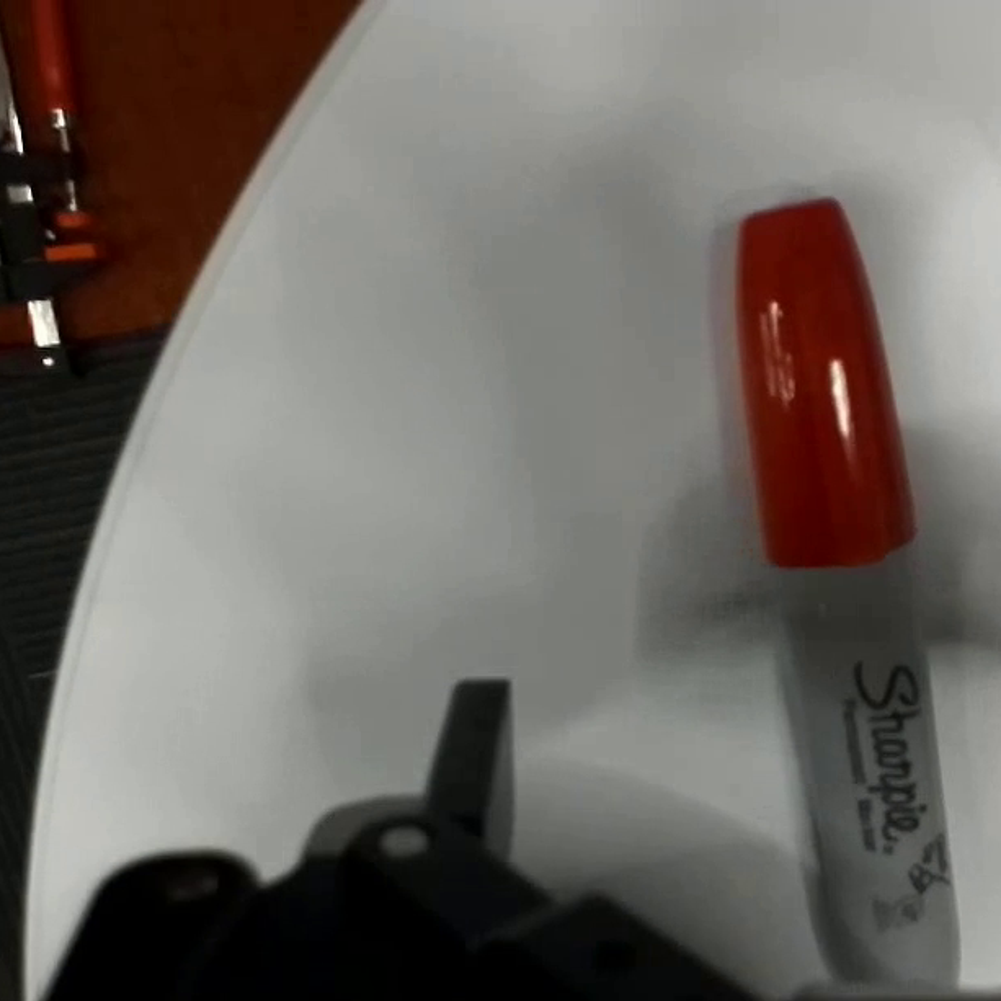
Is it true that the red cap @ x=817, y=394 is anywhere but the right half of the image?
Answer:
No.
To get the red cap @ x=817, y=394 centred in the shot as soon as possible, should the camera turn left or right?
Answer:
Right.
